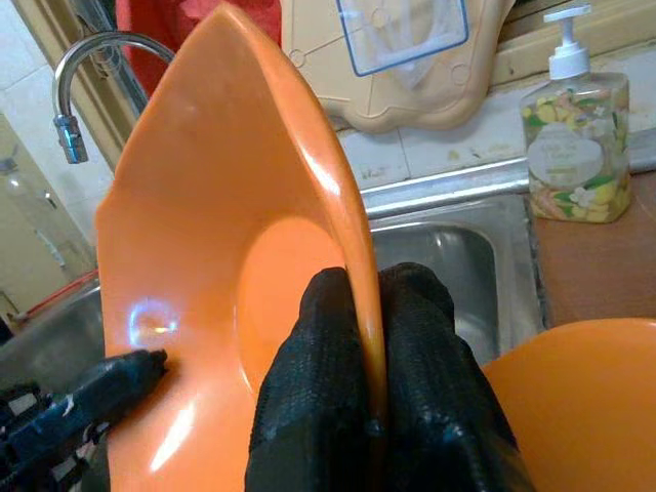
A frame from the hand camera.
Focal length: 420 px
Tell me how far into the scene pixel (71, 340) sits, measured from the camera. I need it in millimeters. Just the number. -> 685
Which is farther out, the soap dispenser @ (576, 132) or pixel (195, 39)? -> soap dispenser @ (576, 132)
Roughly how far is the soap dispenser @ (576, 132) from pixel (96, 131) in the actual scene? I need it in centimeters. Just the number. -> 71.1
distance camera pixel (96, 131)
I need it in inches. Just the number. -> 27.7
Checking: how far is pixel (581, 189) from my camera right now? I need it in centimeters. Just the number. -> 35.9
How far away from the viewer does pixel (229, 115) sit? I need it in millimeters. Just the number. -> 149
